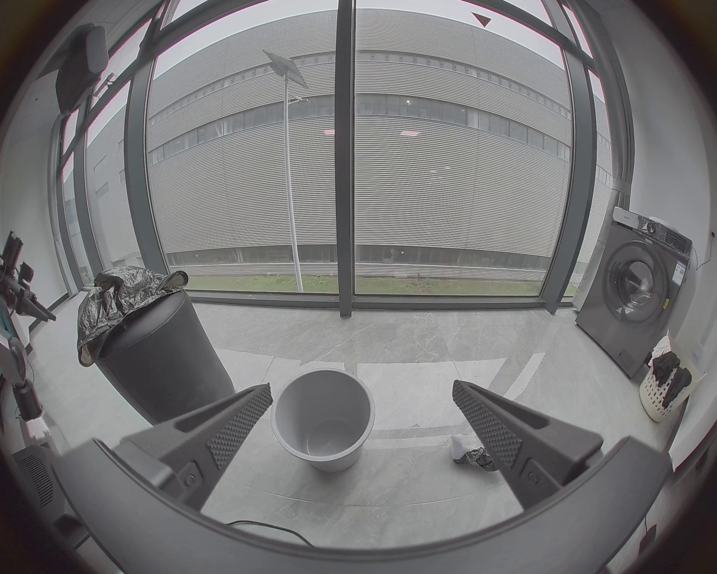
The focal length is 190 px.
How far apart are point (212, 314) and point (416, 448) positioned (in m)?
0.72

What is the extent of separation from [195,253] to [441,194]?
3.027 ft

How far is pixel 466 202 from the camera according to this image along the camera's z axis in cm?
53.5

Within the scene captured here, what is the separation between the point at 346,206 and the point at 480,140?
0.50 meters

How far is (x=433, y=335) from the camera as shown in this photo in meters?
0.52

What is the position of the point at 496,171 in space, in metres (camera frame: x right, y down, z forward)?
(0.438, -0.368, 0.478)

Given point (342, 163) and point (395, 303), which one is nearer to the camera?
point (342, 163)

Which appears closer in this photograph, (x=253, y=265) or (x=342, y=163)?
(x=342, y=163)

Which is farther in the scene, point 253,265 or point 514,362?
point 253,265

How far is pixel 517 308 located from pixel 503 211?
36.5 cm

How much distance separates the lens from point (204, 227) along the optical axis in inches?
23.82

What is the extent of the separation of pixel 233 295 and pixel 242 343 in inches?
10.01

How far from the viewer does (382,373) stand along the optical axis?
0.42 metres

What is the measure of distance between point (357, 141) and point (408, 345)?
1.868ft

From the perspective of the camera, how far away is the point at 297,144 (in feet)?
1.57

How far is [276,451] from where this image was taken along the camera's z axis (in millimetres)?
266

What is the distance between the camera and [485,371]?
40.2cm

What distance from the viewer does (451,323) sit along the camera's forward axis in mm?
564

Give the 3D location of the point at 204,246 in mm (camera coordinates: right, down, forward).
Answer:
(-594, -161, 620)

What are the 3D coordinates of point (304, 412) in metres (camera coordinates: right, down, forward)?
(-0.086, 0.200, 0.274)

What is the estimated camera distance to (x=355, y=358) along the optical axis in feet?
1.51
